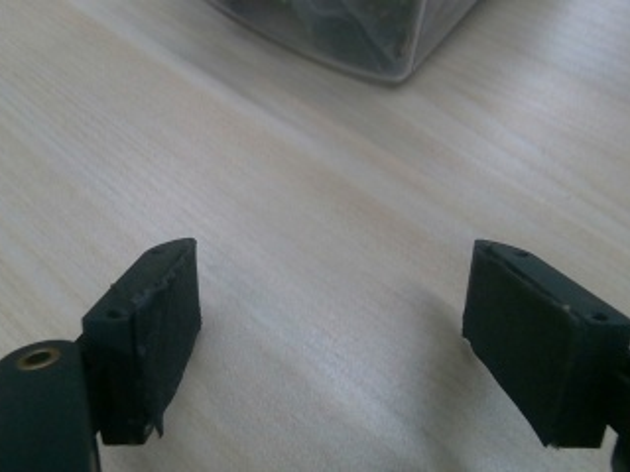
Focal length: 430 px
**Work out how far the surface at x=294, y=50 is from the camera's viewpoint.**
6.4 inches

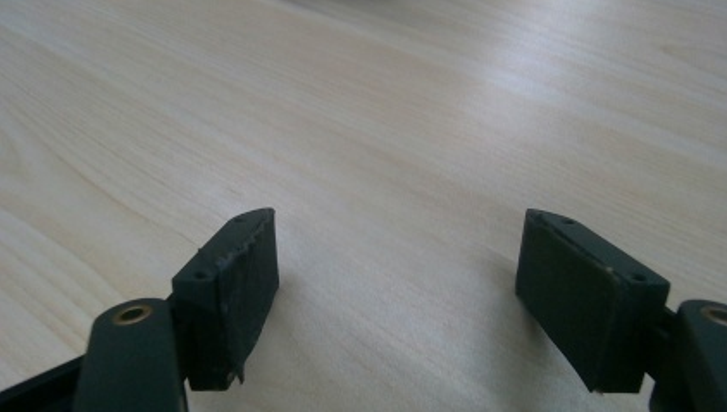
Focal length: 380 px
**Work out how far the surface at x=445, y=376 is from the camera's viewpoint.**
3.7 inches

